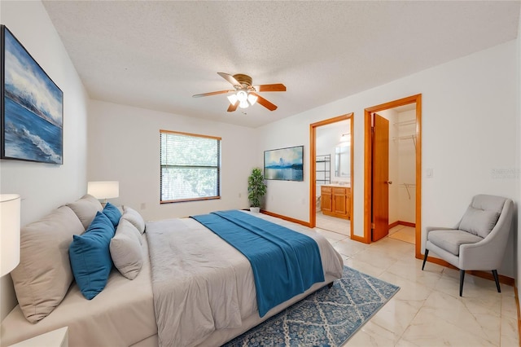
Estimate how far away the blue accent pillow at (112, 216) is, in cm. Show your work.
Edge pixels: (105, 204), (119, 221)
True span ≈ 23.2 cm
Span in pixels = √((119 - 105)² + (221 - 204)²) = 22 px
Focal length ≈ 200 px
Depth = focal length · true span / span in pixels = 200 · 23.2 / 22 = 210.9 cm
